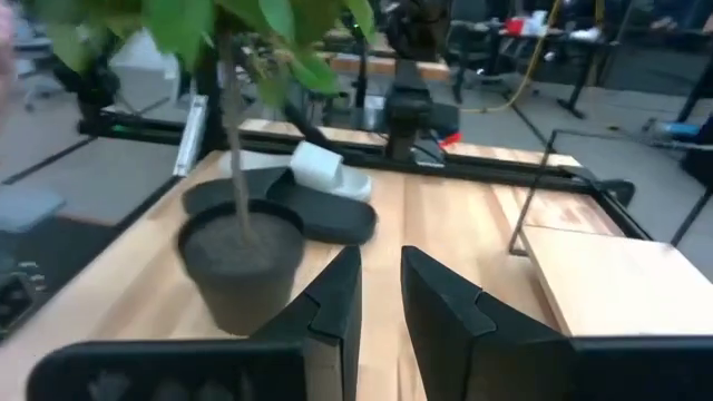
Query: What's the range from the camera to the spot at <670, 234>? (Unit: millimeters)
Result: Close to 2240 mm.
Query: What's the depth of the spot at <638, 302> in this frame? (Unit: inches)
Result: 15.0 in from the camera.
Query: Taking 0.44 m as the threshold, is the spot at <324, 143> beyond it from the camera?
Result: yes
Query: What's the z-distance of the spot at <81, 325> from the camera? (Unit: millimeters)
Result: It's roughly 355 mm from the lens.
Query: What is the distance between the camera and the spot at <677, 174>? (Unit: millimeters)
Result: The camera is 2988 mm from the spot at <677, 174>.
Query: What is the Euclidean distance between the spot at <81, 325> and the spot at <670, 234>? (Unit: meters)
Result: It comes to 2.933 m.
